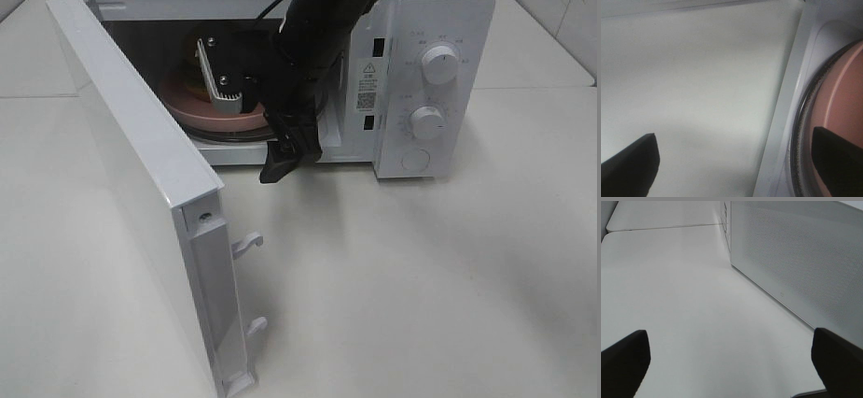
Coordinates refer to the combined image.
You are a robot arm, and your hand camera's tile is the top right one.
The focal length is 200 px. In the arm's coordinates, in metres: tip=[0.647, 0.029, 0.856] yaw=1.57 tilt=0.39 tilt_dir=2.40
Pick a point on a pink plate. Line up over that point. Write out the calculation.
Pink plate: at (846, 106)
Spot straight below the gripper: (702, 110)
Error right in the picture: about 0.142 m
Error up in the picture: about 0.008 m
Picture right, in the arm's axes = (cos(yaw), sin(yaw)) = (cos(1.57), sin(1.57)) = (0.001, 1.000)
Picture up, in the arm's axes = (-sin(yaw), cos(yaw)) = (-1.000, 0.001)
Move = error right * picture right + error up * picture up = 0.142 * (0.001, 1.000) + 0.008 * (-1.000, 0.001) = (-0.008, 0.142) m
Goal = tip + move = (0.647, 0.029) + (-0.008, 0.142) = (0.639, 0.171) m
Distance to move = sqrt((-0.008)^2 + 0.142^2) = 0.142 m
Lined up already (within 0.02 m)? 0.142 >= 0.02, so no
